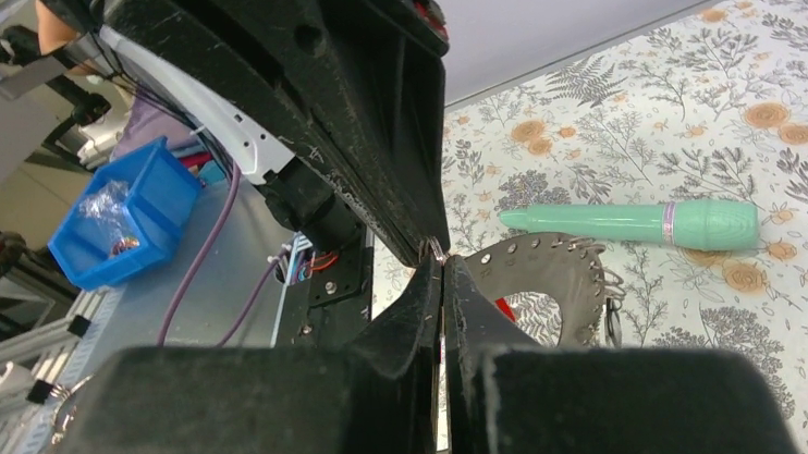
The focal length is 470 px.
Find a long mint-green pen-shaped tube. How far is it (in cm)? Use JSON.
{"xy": [706, 224], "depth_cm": 38.7}
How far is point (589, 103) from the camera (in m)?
0.615
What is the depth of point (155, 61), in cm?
42.7
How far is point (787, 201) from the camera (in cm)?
41.3
